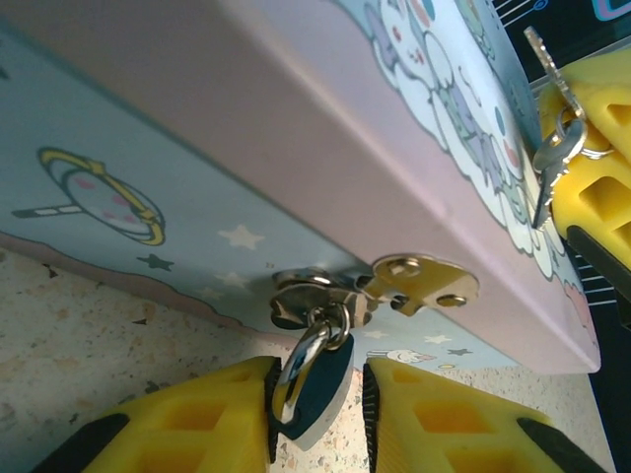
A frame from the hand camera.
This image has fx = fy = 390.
The actual distance between the tiny padlock at (314, 381) and the key at (550, 160) is close to seventy-eight millimetres.
The maximum extent of the tiny padlock at (314, 381) is roughly twenty-seven millimetres.
